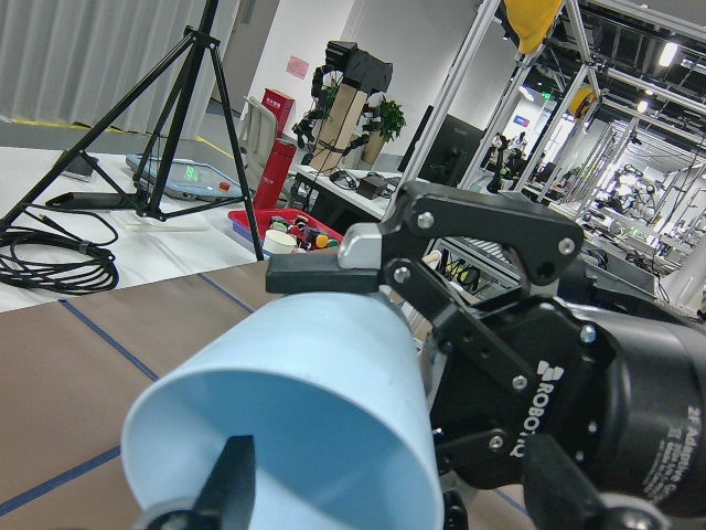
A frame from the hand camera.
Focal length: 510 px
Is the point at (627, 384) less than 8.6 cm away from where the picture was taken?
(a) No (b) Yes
(a) No
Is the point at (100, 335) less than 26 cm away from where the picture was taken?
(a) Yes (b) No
(b) No
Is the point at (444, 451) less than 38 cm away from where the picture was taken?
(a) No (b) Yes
(b) Yes
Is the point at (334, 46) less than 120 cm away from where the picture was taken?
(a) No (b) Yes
(a) No
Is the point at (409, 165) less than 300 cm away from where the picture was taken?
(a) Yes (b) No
(a) Yes
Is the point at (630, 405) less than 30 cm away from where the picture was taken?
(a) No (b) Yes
(b) Yes
